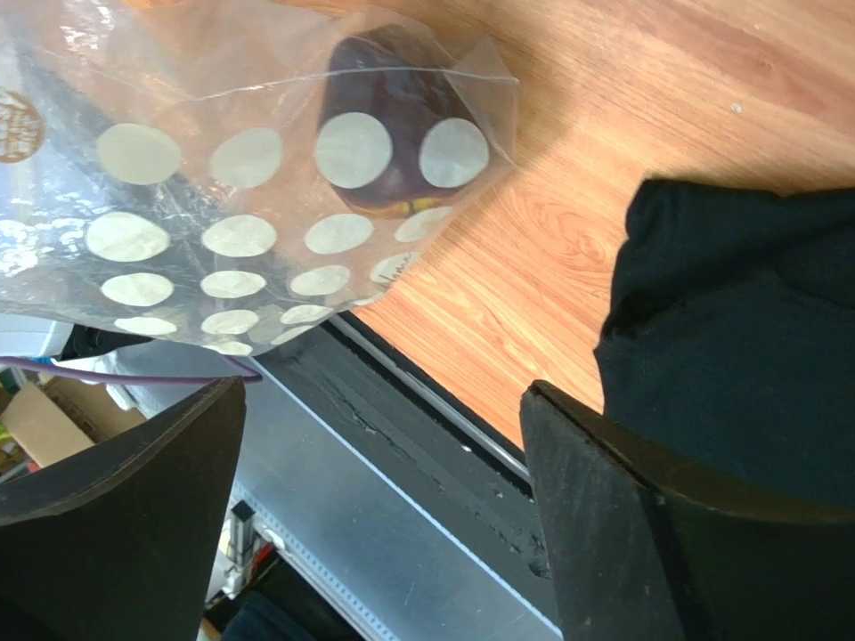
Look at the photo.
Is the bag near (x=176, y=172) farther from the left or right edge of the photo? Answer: right
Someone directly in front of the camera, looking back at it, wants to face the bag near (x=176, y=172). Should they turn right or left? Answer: right
